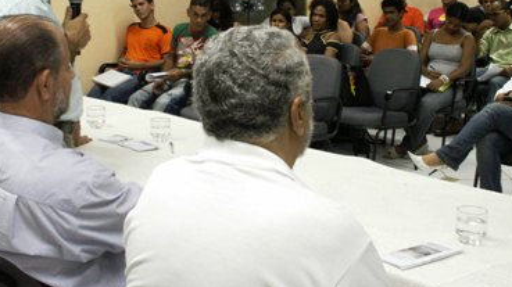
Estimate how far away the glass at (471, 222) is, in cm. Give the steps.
Endpoints: (471, 205), (471, 245)
Physical size ≈ 10.3 cm
Size in the image = 245 − 205 = 40 px
Focal length ≈ 780 px
Depth = focal length × physical size / size in the image = 780 × 10.3 / 40 = 200.9 cm
